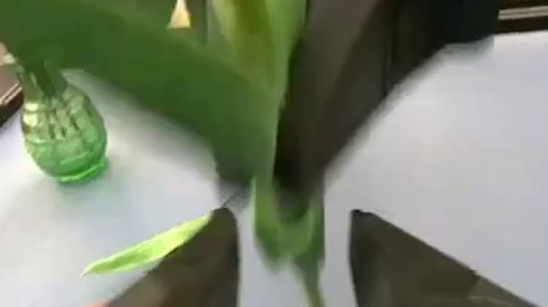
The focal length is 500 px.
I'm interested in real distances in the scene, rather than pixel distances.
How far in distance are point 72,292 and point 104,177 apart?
0.14m

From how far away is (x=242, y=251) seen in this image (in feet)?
1.23

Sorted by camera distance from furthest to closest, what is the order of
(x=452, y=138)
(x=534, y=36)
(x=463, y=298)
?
(x=534, y=36) → (x=452, y=138) → (x=463, y=298)

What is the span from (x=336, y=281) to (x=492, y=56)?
32.8 centimetres

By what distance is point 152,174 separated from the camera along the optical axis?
470 mm

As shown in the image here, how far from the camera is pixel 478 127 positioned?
0.45 meters

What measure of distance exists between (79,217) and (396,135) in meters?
0.29

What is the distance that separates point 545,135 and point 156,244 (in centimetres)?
32.7

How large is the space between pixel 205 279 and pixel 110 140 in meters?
0.49

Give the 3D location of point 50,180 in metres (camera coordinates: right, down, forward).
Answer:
(-0.222, 0.027, 0.488)

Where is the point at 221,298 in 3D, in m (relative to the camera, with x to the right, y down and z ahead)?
(-0.008, 0.023, 0.079)

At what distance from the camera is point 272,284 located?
346 millimetres

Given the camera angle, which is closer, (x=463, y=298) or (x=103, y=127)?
(x=463, y=298)

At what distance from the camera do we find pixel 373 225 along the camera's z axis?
9.7 cm

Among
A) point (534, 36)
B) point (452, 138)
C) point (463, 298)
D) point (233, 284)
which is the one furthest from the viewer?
point (534, 36)

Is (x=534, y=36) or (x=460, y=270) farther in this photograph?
(x=534, y=36)

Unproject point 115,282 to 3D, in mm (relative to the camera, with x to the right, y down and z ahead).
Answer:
(-118, 96, 369)

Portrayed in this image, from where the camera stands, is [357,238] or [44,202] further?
[44,202]

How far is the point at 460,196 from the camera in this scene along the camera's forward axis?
15.15 inches

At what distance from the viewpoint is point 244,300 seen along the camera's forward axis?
33.9 cm

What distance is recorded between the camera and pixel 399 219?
0.38 metres

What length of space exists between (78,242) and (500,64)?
44.0cm

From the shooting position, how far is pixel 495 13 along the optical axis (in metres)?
0.12
